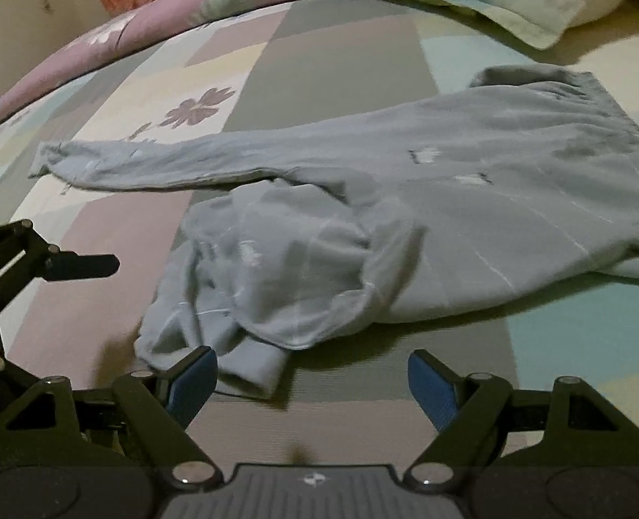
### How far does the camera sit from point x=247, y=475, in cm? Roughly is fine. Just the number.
5

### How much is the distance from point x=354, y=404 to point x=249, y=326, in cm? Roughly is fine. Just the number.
7

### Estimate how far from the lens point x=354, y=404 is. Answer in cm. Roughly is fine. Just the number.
20

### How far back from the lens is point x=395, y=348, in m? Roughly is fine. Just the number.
0.22

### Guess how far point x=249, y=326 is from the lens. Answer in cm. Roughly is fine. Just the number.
22

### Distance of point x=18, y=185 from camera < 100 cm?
yes

